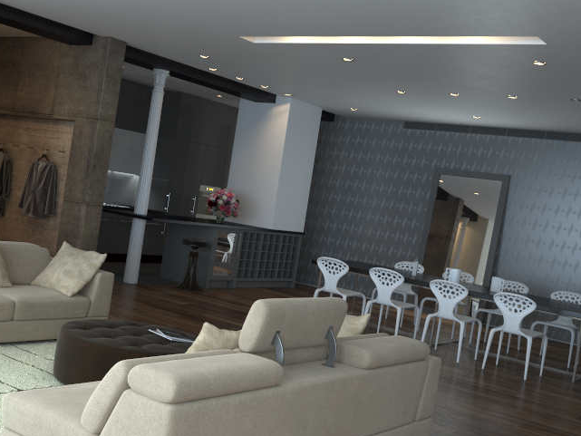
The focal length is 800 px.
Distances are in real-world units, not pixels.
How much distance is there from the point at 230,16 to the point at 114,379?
4.81 meters

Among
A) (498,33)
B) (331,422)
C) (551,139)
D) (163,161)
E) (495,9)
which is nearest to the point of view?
(331,422)

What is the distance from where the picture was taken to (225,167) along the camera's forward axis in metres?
15.0

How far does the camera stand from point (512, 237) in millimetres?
12319

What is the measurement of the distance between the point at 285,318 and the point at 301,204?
9.27 m

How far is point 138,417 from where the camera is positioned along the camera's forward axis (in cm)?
309

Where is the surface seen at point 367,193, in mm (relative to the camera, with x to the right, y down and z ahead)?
(1287, -412, 13683)

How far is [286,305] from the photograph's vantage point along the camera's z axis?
3873 millimetres

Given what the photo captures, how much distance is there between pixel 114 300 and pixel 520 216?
20.9ft

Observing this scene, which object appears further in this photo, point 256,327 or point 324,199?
point 324,199

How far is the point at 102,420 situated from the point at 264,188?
9520 millimetres

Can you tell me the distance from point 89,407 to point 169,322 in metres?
4.99

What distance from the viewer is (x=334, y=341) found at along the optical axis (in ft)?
14.0

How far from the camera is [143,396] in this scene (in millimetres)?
3097

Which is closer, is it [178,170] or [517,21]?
[517,21]

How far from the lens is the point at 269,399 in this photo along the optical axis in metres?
3.55

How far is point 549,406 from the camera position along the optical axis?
7.13m

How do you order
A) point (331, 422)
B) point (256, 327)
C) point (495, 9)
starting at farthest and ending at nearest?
point (495, 9), point (331, 422), point (256, 327)

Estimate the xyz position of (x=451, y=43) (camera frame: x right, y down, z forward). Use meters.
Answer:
(1.41, -1.53, 7.20)

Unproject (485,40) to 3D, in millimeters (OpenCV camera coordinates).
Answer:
(1662, -1523, 7039)

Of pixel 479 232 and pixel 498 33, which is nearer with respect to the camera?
pixel 498 33

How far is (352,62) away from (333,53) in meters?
0.44

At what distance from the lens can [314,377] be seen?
3.93 metres
